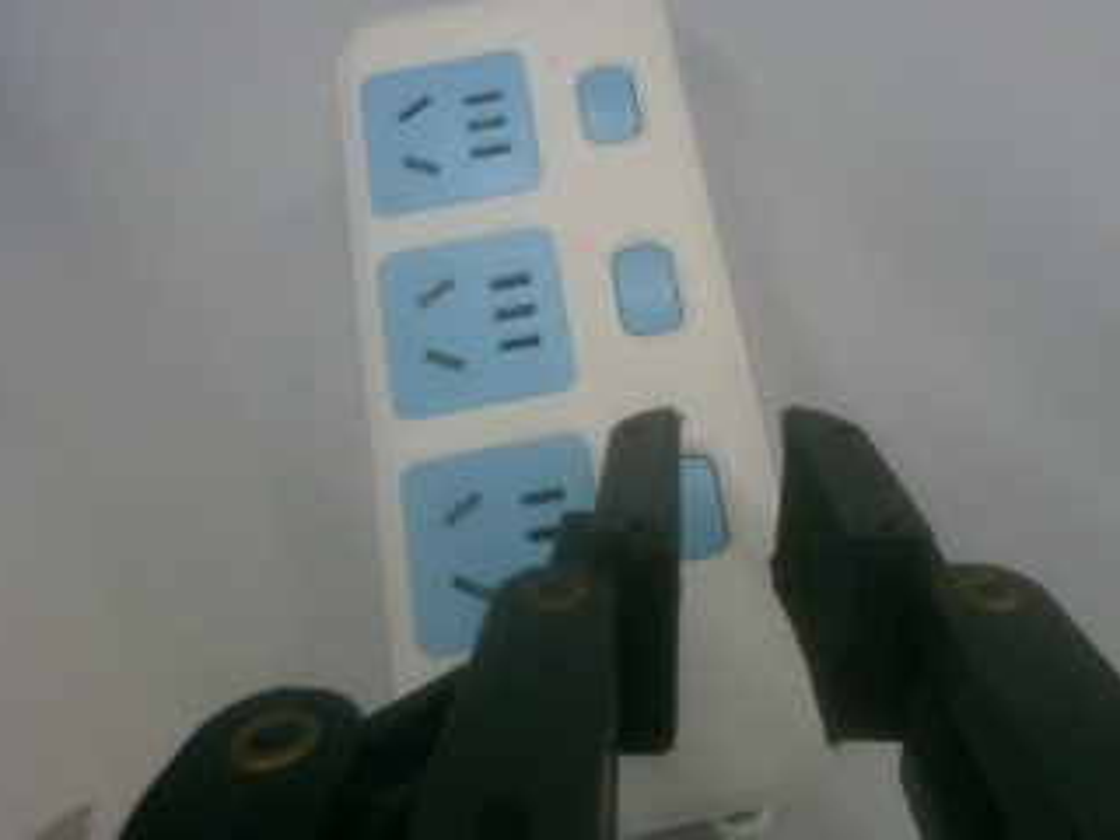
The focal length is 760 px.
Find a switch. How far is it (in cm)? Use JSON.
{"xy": [649, 292], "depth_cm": 14.4}
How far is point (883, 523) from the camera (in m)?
0.075
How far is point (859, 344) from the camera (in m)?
0.171
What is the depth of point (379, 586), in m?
0.161
